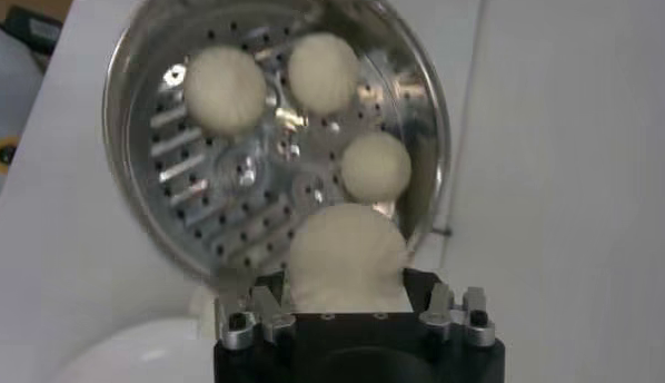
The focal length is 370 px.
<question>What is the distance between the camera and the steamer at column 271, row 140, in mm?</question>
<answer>367 millimetres</answer>
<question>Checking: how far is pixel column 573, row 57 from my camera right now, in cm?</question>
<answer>54.4 centimetres</answer>
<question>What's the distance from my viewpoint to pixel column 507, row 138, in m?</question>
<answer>0.580 metres</answer>
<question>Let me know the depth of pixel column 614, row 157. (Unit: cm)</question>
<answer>52.2 centimetres</answer>
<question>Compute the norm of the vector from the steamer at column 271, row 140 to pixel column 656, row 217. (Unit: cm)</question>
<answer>54.5 centimetres</answer>
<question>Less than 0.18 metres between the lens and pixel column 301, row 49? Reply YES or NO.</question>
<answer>NO</answer>
